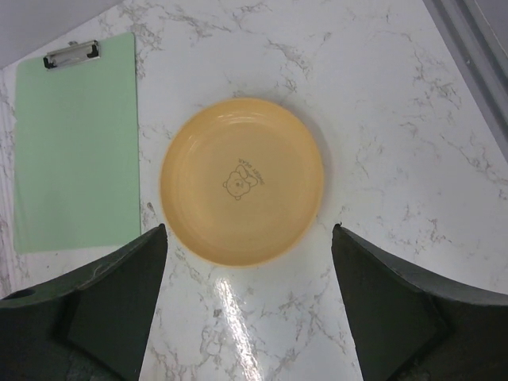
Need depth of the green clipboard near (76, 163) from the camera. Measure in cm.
45.0
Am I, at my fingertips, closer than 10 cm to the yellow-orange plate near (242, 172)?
no
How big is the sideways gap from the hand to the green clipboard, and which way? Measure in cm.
left 25.4
